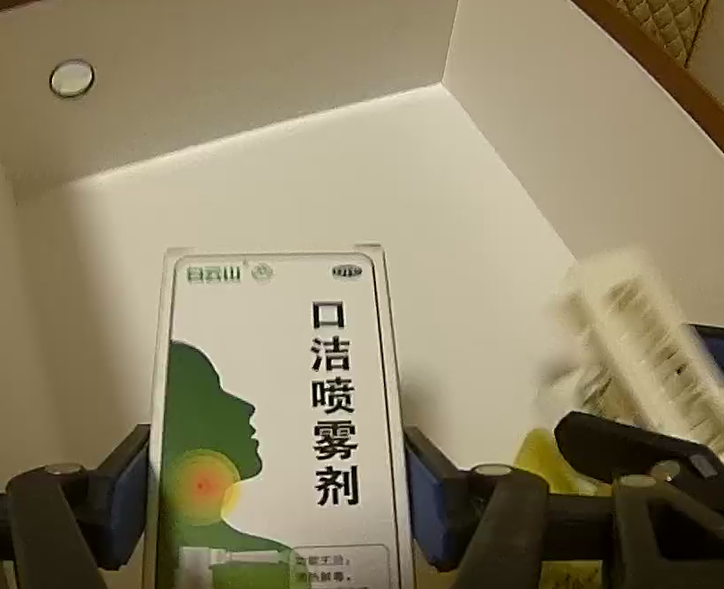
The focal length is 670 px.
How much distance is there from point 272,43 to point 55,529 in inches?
10.08

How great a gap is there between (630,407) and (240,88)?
22.4 centimetres

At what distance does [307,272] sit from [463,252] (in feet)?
0.533

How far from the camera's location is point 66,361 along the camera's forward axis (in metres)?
0.249

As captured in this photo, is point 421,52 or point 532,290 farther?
point 421,52

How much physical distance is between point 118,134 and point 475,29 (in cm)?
18.2

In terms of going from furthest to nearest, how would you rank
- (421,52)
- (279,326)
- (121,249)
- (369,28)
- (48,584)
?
1. (421,52)
2. (369,28)
3. (121,249)
4. (279,326)
5. (48,584)

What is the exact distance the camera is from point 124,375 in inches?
9.87

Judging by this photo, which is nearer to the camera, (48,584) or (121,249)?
(48,584)

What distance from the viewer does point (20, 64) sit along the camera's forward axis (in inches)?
9.17

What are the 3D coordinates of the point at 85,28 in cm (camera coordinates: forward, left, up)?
(23.6, 10.9, 10.7)

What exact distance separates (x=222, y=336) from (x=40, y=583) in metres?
0.081

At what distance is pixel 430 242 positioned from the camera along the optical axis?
0.304 metres

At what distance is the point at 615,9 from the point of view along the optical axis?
23.0 centimetres

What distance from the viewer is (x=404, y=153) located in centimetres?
33.2

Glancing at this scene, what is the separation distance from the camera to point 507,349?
27.9cm

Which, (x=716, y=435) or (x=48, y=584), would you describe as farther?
(x=716, y=435)

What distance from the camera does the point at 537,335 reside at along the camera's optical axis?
0.284m

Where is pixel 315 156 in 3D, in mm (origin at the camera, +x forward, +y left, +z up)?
(324, 22, 68)

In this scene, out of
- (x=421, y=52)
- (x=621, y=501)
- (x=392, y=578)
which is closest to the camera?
(x=621, y=501)

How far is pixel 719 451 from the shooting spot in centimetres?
16.0

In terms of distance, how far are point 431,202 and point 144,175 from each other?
0.139 meters

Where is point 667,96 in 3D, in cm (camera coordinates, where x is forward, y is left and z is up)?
(22.1, -11.4, 7.1)
